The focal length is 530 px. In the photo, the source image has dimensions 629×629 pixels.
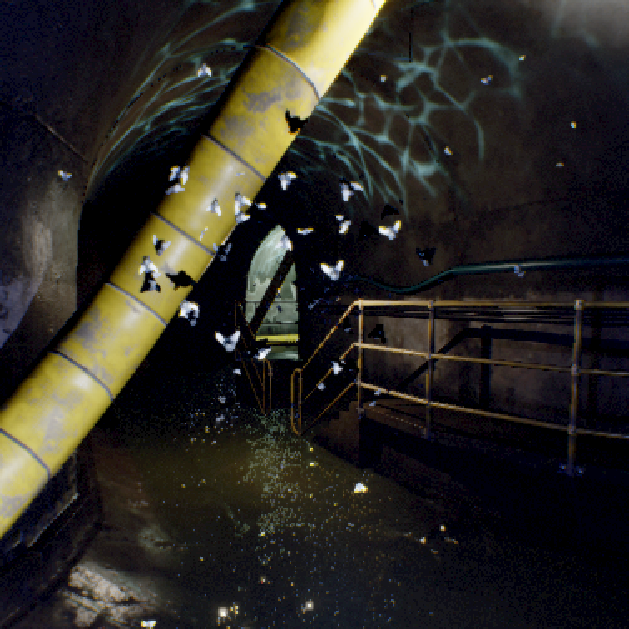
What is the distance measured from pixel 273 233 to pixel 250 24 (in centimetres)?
1347

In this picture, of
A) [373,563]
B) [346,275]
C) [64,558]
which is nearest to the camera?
[64,558]

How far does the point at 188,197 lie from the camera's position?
2.70 meters

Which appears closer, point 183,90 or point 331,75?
point 331,75

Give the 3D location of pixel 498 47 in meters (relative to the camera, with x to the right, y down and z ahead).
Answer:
(1.62, -2.38, 5.12)

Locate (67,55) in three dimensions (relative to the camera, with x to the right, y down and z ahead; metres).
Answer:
(-1.44, -1.49, 3.07)

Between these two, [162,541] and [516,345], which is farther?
[516,345]

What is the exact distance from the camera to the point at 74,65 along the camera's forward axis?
3187 mm

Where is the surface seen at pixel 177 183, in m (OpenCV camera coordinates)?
(-0.27, -0.25, 1.03)

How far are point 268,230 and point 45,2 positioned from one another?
12.9m

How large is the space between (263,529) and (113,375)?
310 centimetres

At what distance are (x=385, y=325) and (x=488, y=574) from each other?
4.50m

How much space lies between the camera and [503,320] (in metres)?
6.14

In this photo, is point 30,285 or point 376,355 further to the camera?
point 376,355

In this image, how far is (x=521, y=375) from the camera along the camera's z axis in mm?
6013

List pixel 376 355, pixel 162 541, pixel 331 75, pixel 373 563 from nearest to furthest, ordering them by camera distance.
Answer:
pixel 331 75
pixel 162 541
pixel 373 563
pixel 376 355

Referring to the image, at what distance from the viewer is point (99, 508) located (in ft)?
13.8

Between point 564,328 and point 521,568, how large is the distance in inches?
95.4

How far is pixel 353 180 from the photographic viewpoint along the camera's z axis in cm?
827

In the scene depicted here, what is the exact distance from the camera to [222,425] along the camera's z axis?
368 inches

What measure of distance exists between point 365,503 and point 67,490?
3.30m

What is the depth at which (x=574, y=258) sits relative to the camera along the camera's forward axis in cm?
544

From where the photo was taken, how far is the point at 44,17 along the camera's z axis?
9.09 feet
